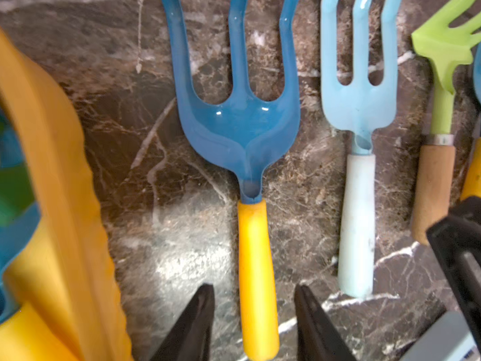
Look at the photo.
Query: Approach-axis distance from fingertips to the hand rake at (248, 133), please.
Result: The fingertips would draw even with the hand rake at (248, 133) after a forward move of 6.2 cm.
